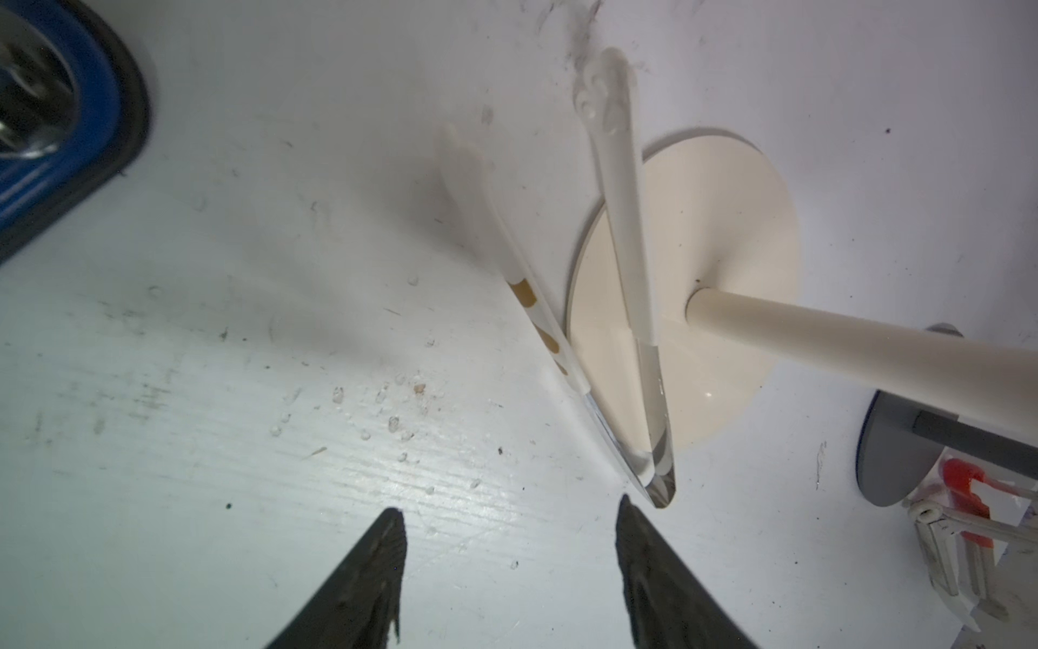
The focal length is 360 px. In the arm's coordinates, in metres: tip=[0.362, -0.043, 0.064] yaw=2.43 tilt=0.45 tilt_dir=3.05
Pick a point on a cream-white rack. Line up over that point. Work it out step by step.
Cream-white rack: pixel (729, 313)
Spot straight below the gripper: (463, 426)
Gap right in the picture: about 0.107 m
Gap up in the picture: about 0.038 m
Picture right, in the arm's axes = (cos(yaw), sin(yaw)) = (cos(2.43), sin(2.43)) = (-0.757, 0.653)
Picture up, in the arm's axes = (-sin(yaw), cos(yaw)) = (-0.653, -0.757)
Move = gap right * picture right + gap up * picture up = 0.107 * (-0.757, 0.653) + 0.038 * (-0.653, -0.757) = (-0.106, 0.041) m
New position = tip + move = (0.362, -0.043) + (-0.106, 0.041) = (0.256, -0.002) m
Distance to move = sqrt((-0.106)^2 + 0.041^2) = 0.114 m
Lined up to begin with (within 0.02 m)? 0.114 >= 0.02, so no
